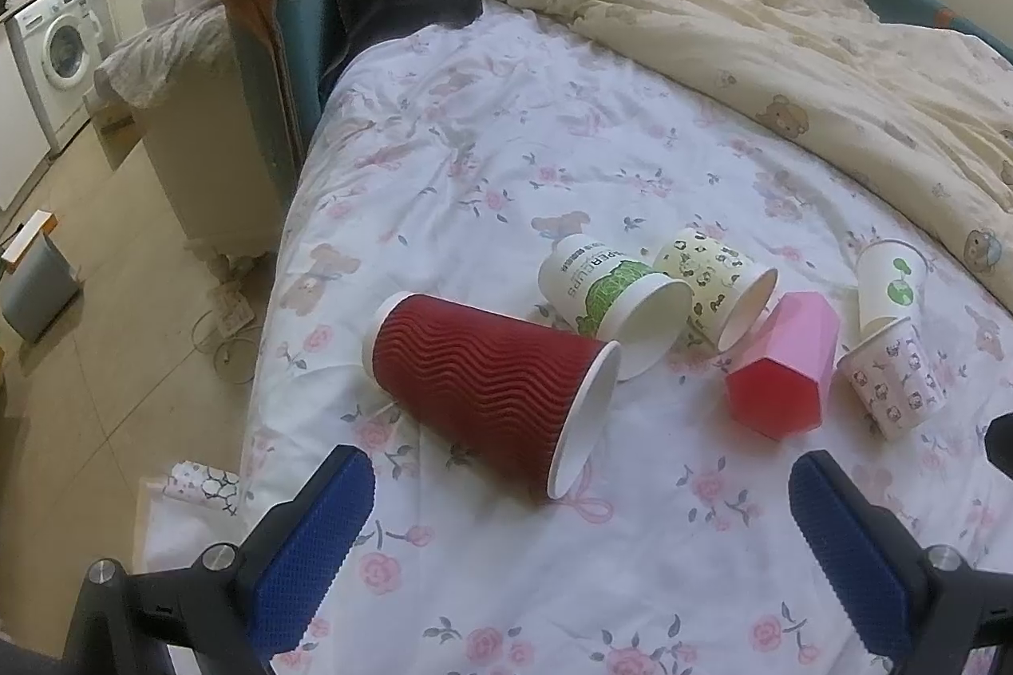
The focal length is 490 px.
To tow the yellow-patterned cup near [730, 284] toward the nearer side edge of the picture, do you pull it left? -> no
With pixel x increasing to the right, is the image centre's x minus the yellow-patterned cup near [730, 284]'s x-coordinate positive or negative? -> negative
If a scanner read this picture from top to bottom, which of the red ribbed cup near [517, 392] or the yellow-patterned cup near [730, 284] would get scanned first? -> the yellow-patterned cup
